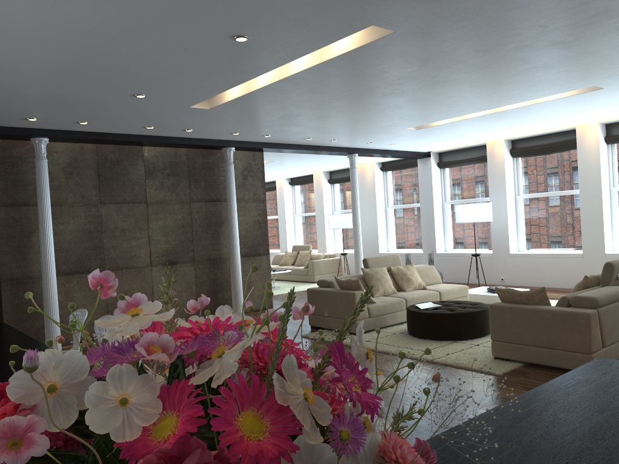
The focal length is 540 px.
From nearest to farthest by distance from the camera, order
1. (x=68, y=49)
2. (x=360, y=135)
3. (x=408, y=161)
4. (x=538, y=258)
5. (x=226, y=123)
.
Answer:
(x=68, y=49) < (x=226, y=123) < (x=360, y=135) < (x=538, y=258) < (x=408, y=161)

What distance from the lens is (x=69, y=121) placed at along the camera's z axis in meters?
6.78

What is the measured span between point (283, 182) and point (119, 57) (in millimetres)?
12300

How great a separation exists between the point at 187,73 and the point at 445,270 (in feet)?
28.4

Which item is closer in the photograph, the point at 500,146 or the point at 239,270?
the point at 239,270

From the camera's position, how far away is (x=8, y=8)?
3398mm

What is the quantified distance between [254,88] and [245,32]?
5.69 feet

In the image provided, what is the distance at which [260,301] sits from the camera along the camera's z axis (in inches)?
384

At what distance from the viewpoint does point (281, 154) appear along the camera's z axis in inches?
440

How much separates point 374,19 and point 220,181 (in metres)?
5.76

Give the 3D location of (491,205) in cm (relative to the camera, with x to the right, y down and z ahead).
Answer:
(354, -52, 1040)

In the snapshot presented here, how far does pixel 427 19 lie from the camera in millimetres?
4024

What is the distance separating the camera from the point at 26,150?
7366 millimetres

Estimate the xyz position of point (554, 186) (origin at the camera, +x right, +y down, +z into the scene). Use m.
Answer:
(4.82, -0.90, 10.55)

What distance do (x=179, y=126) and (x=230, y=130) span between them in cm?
85

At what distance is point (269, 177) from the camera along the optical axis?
1607 cm

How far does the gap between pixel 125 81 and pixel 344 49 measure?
213 centimetres

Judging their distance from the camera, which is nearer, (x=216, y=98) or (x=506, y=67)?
(x=506, y=67)

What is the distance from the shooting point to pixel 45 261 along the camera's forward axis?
7215 mm

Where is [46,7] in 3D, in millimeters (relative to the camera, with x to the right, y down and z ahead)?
(-1672, -1429, 3412)

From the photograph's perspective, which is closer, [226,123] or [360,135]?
[226,123]

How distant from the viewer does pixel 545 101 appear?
7350mm

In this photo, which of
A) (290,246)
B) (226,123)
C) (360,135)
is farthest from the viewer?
(290,246)
